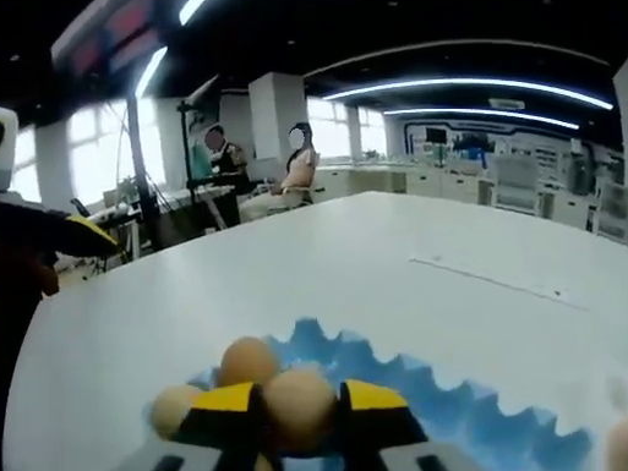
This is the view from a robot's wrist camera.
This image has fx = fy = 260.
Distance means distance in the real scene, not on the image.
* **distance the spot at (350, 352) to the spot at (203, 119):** 1798 mm
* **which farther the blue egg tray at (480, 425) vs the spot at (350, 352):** the spot at (350, 352)
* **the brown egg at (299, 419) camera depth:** 91 mm
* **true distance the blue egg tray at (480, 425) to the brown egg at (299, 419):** 102 mm
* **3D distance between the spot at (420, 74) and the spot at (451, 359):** 5203 mm
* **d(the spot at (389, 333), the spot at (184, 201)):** 1977 mm
